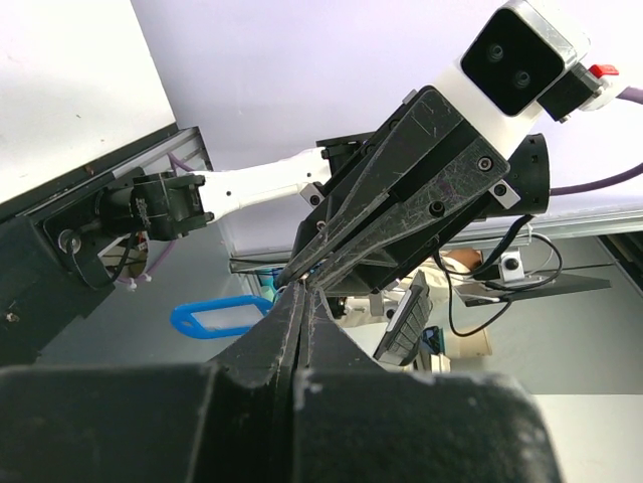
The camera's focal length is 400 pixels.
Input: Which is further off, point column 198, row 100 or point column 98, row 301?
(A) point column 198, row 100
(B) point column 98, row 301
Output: (A)
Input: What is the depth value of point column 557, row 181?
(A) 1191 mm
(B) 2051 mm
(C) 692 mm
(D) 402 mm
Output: (C)
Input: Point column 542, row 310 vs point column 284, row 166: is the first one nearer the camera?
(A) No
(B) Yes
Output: (A)
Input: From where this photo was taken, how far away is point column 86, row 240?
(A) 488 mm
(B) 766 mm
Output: (A)
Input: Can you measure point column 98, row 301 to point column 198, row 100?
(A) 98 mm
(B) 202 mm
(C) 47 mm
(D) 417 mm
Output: (D)
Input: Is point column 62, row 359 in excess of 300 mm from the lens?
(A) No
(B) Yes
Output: (B)
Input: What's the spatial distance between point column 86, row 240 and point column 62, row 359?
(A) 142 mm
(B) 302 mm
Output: (A)
